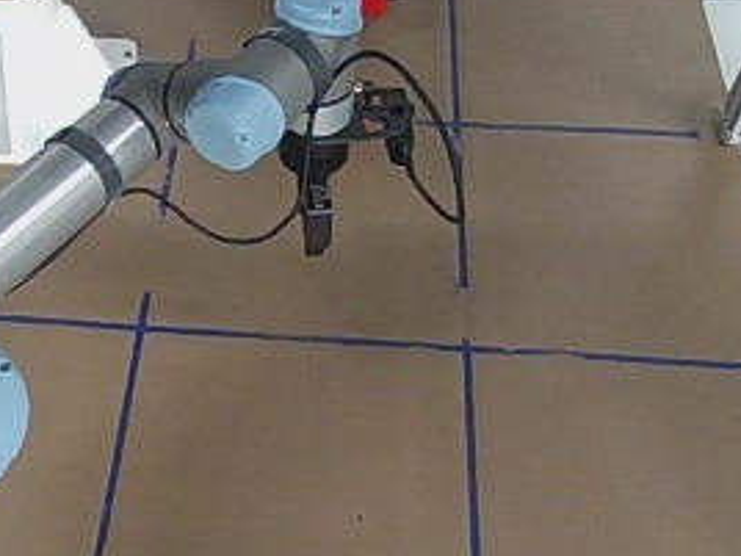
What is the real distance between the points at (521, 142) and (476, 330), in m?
0.349
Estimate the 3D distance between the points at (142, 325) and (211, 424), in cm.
17.1
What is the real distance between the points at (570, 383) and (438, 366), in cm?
15.7
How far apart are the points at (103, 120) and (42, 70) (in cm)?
48.4
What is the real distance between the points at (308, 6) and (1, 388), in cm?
42.8
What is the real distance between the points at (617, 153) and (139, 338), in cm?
72.5
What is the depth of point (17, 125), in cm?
138.8
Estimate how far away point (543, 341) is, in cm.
124.2
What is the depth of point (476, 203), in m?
1.384
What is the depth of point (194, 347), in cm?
123.6
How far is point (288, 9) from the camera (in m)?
0.875
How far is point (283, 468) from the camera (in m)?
1.143
